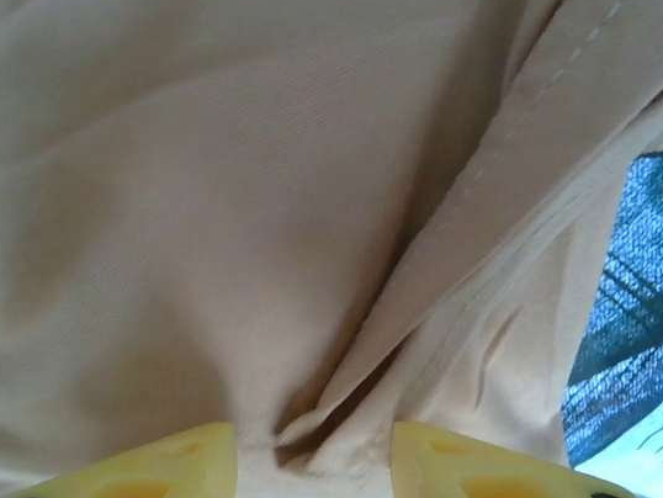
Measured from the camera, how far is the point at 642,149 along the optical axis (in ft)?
0.30

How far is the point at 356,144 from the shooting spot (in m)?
0.08

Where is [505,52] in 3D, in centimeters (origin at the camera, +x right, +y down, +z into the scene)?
(2.7, -3.1, 7.8)

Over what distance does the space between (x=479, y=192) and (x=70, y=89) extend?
68mm

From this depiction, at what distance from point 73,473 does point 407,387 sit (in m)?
0.07

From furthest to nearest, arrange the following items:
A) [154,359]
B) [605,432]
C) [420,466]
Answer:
[605,432], [154,359], [420,466]

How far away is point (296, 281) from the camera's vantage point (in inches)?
3.60

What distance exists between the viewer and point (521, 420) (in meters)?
0.12

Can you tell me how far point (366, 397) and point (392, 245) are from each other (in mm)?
35

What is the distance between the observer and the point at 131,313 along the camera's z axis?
88 mm

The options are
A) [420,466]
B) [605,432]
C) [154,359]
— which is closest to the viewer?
[420,466]

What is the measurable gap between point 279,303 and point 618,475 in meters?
0.12

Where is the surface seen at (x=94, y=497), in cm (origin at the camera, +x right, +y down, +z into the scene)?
(-3.3, 3.5, 6.5)

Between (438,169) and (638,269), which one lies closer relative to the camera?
(438,169)

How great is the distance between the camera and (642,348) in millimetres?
119

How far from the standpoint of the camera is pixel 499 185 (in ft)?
0.29

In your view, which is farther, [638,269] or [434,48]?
[638,269]

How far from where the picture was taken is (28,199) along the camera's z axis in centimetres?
7.4

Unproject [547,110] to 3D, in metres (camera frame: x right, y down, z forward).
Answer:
(0.036, -0.023, 0.083)

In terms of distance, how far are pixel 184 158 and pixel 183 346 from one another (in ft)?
0.13

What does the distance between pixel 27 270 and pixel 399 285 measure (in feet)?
0.22

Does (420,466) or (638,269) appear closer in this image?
(420,466)

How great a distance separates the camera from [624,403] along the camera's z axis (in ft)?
0.42
